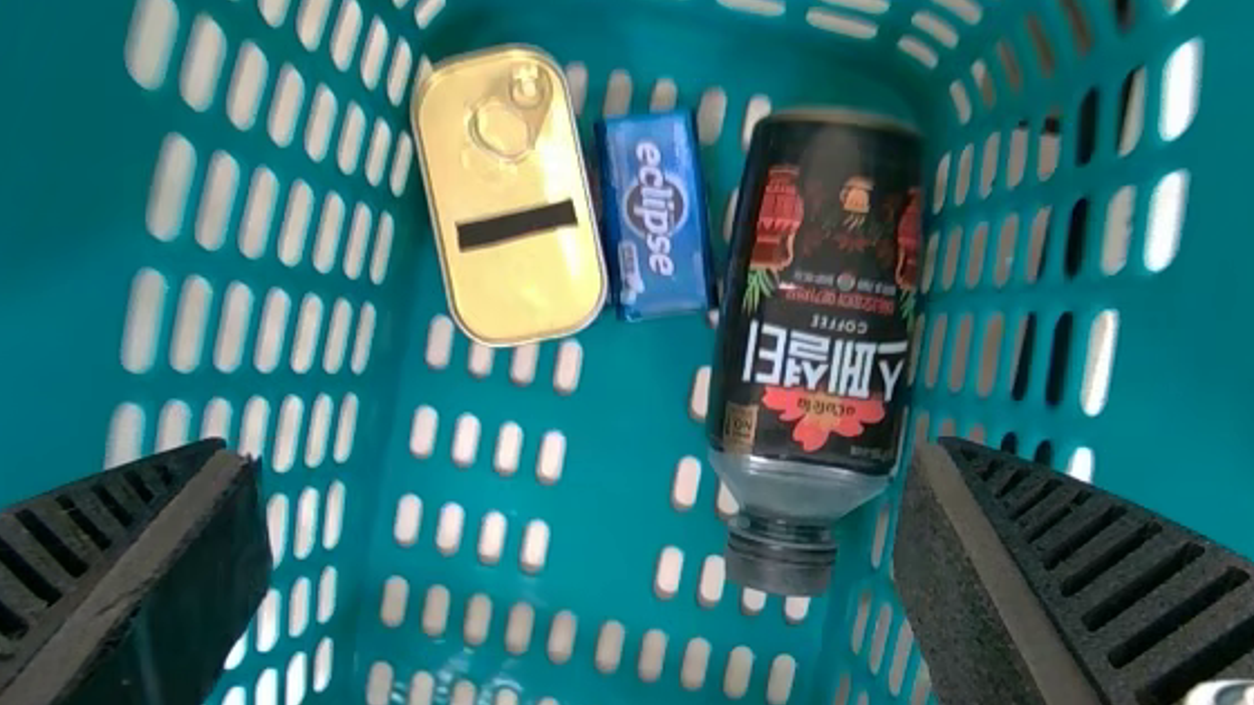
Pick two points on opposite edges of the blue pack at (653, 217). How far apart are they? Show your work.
Physical size ~ 7.6 cm
Endpoints: (641, 114), (666, 314)
Apparent size = sqrt((666 - 641)**2 + (314 - 114)**2) = 202 px
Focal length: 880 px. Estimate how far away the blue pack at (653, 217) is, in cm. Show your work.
Distance from the camera = focal length * physical size / apparent size = 880 * 7.6 / 202 = 33.1 cm
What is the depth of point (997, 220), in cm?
26.8
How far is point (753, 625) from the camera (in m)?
0.36
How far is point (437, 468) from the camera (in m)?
0.36
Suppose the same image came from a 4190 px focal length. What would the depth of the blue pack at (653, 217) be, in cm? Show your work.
Distance from the camera = focal length * physical size / apparent size = 4190 * 7.6 / 202 = 157.6 cm
